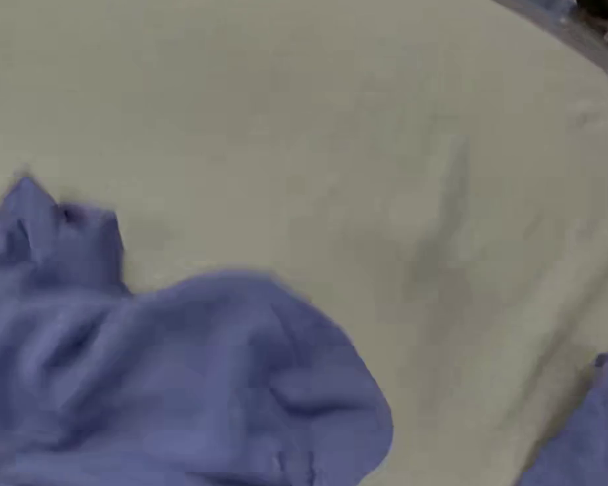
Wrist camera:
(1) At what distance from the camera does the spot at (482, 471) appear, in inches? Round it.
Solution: 6in.
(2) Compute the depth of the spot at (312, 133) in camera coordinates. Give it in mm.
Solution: 264mm.
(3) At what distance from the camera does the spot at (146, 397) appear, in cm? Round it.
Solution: 16cm.
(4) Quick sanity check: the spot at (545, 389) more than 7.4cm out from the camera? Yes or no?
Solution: Yes.
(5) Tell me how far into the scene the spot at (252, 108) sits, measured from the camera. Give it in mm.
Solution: 271mm.
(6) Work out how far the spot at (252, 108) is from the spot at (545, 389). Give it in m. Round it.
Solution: 0.27m.
